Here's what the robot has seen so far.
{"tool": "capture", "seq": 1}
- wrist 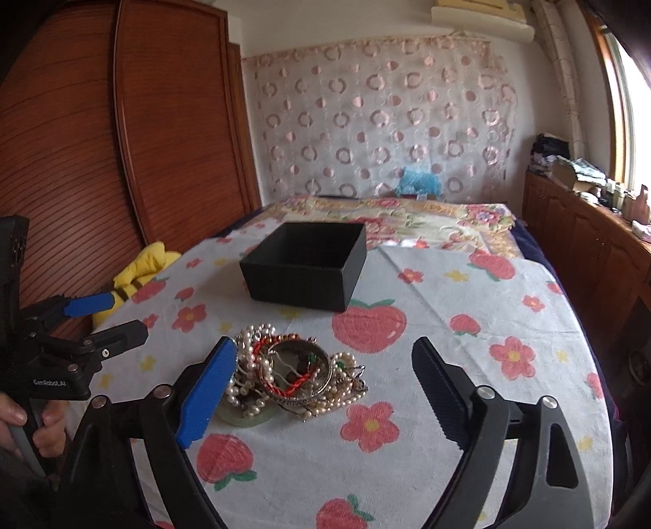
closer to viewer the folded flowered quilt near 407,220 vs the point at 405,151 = the folded flowered quilt near 407,220
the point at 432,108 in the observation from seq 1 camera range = 153.8cm
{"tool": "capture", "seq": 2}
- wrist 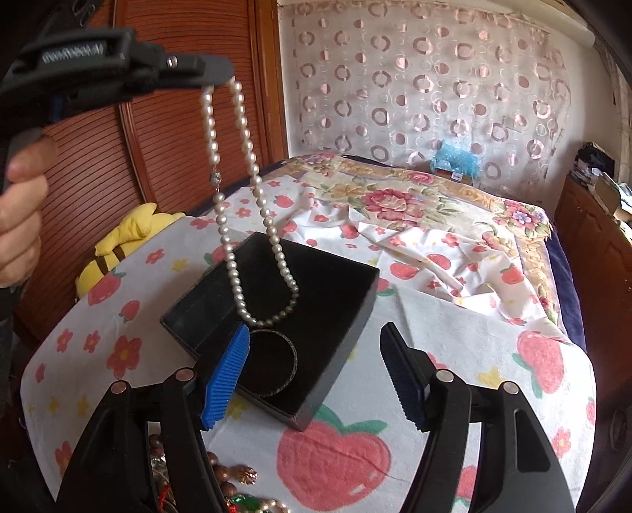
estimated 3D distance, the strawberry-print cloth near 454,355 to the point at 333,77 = 210.8cm
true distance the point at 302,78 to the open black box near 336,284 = 217.9cm
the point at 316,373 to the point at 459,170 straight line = 183.6cm
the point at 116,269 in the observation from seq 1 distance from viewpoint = 70.6cm
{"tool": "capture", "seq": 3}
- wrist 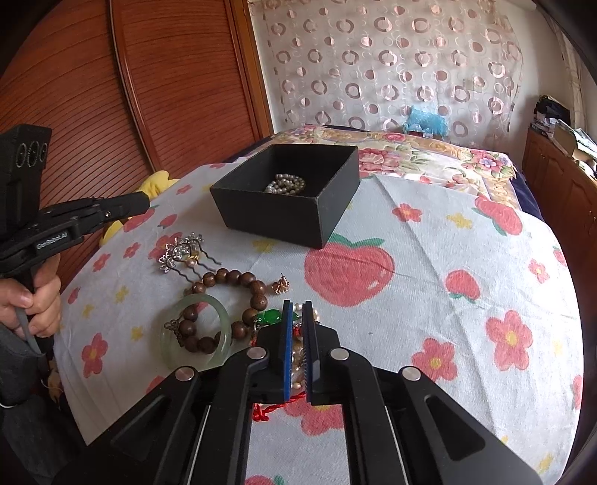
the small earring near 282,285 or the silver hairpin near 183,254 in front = the small earring
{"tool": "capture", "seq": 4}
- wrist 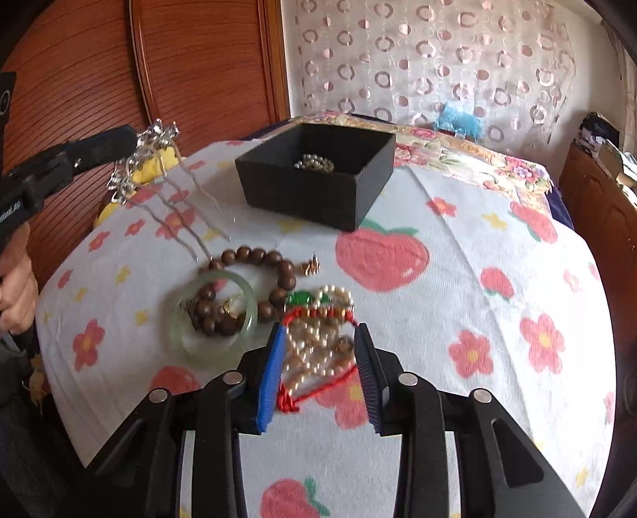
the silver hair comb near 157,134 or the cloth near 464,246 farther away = the cloth
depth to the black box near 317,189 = 20.5cm
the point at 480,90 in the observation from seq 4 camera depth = 127.1cm
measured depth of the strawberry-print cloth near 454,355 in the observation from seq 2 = 18.0cm
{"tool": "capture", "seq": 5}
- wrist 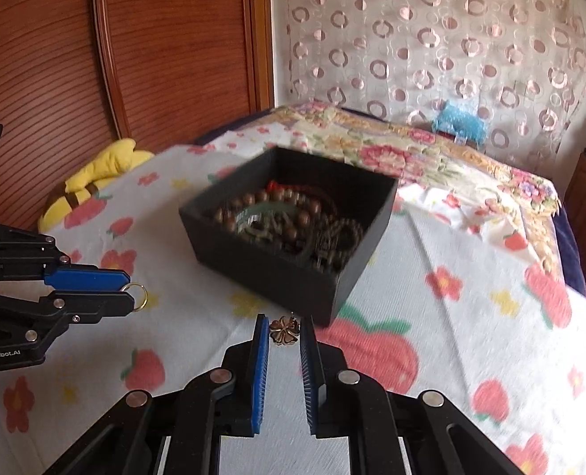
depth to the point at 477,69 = 125.0cm
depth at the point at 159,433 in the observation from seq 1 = 4.7cm
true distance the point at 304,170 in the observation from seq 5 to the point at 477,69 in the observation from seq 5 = 189.7cm
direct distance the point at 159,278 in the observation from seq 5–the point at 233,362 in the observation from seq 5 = 16.0cm
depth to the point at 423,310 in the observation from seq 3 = 15.3cm
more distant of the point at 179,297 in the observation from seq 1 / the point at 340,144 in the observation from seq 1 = the point at 340,144 in the observation from seq 1
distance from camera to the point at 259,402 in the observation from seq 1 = 17.4cm
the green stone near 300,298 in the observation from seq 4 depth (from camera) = 17.2cm
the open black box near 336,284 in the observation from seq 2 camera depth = 21.2cm
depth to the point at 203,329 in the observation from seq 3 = 17.4cm
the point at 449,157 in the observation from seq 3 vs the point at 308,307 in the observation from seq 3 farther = the point at 449,157 in the observation from seq 3
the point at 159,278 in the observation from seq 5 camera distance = 21.4cm
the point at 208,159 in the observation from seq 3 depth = 104.1cm
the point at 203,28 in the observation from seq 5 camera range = 81.2cm
